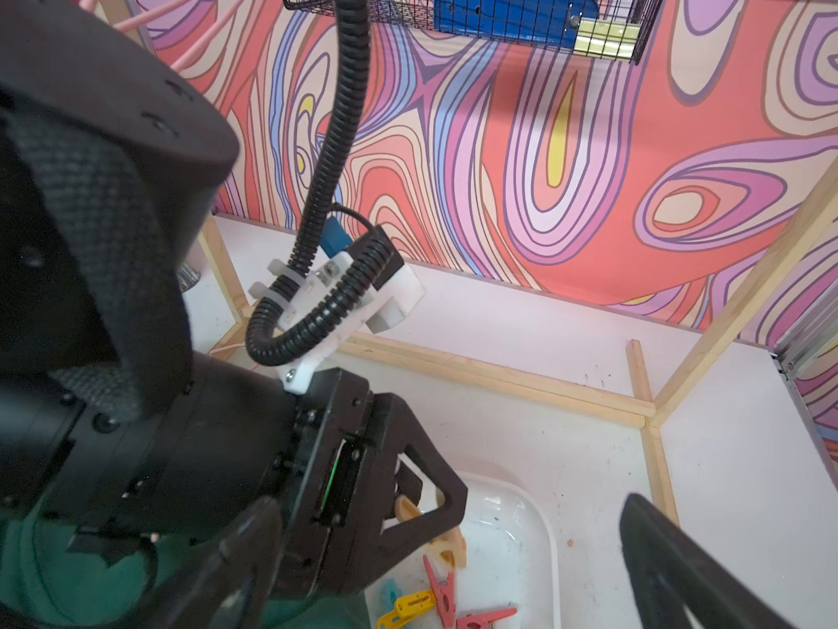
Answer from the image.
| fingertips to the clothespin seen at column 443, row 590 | left 0.6 inches, down 10.8 inches, forward 4.9 inches |
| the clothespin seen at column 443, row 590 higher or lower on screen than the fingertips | lower |
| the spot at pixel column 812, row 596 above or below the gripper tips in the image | below |
